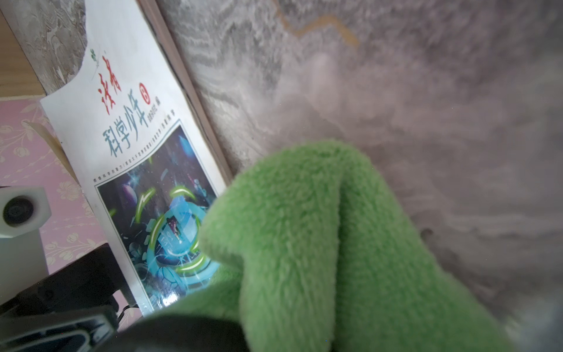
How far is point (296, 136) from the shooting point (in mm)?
74

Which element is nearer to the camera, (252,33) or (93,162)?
(252,33)

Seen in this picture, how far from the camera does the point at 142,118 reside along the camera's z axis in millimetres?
128

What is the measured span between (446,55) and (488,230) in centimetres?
4.2

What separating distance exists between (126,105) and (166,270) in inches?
4.58

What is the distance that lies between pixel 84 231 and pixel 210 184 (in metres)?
0.71

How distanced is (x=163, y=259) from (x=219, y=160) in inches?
4.13

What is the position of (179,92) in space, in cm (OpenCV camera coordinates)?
(-5.0, -3.8, 9.8)

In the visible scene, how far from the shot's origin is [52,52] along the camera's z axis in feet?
0.75

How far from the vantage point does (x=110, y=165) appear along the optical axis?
0.557 ft

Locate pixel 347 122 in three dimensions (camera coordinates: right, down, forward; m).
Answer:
(0.021, -0.015, 0.062)

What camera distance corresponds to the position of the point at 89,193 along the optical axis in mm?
192

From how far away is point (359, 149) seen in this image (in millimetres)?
63

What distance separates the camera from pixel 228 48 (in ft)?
0.26

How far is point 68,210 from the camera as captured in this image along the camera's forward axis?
0.54m

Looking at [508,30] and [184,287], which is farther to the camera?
[184,287]

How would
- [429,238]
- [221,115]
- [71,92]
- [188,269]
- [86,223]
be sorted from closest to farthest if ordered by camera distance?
[429,238], [221,115], [188,269], [71,92], [86,223]
